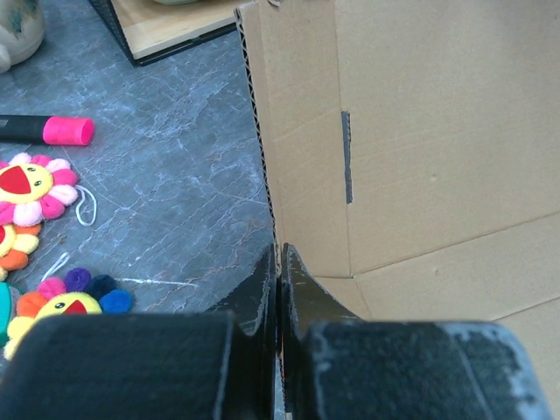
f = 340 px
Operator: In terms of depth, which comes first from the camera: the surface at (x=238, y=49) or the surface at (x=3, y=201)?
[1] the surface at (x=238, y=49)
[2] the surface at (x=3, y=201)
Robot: 2
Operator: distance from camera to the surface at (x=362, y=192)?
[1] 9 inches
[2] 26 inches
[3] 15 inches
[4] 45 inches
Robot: 1
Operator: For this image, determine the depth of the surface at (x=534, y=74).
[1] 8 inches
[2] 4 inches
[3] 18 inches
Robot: 1
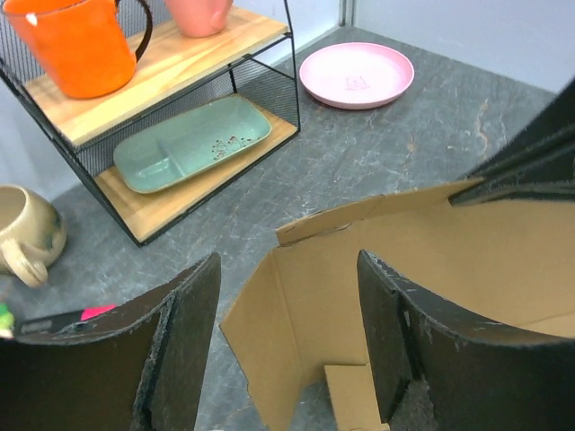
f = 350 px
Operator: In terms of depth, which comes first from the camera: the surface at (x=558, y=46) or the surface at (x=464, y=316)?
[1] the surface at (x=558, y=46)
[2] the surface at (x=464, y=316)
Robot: 2
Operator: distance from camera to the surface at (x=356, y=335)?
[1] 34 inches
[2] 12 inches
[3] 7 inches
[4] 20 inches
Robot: 2
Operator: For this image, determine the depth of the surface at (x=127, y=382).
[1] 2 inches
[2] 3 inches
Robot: 2
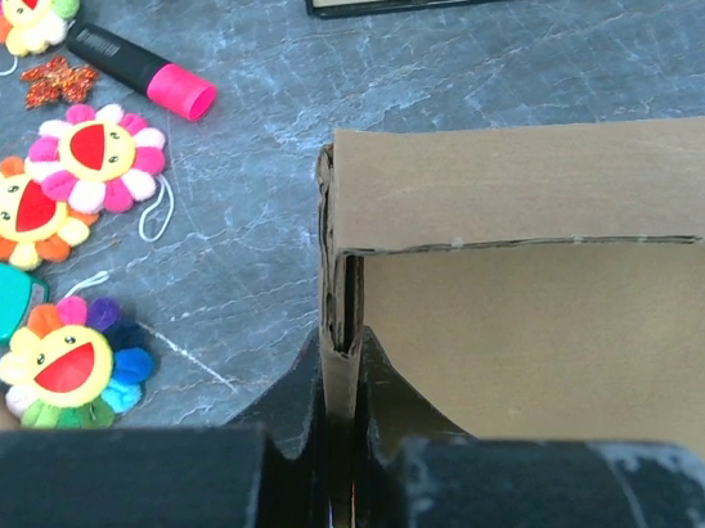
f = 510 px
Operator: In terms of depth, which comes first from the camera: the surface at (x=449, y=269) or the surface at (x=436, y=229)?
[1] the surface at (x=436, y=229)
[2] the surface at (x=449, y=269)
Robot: 1
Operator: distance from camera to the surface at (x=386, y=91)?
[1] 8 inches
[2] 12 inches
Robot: 2
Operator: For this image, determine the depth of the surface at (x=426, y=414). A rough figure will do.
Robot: 3 inches
